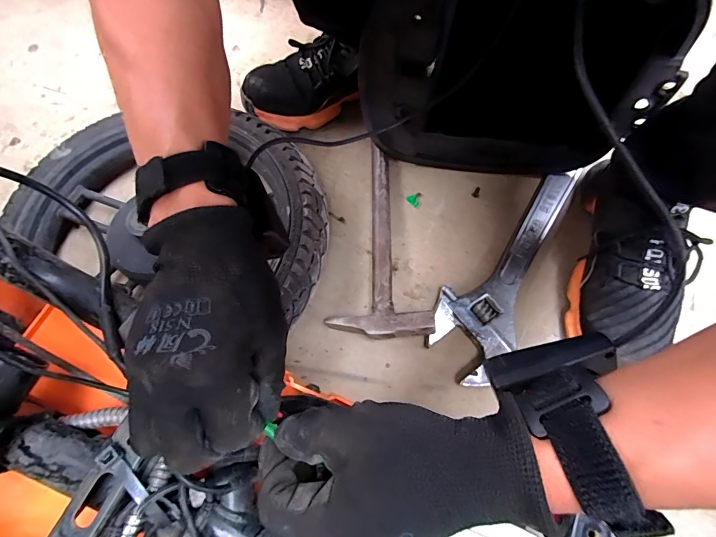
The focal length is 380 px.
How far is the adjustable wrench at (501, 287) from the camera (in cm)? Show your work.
Edge pixels: (547, 175), (470, 386)
Real size parallel to the image plane ≈ 27.0 cm
Apparent size = √((547 − 470)² + (386 − 175)²) = 225 px
Distance from the camera = focal length × real size ÷ apparent size = 380 × 27.0 ÷ 225 = 45.6 cm
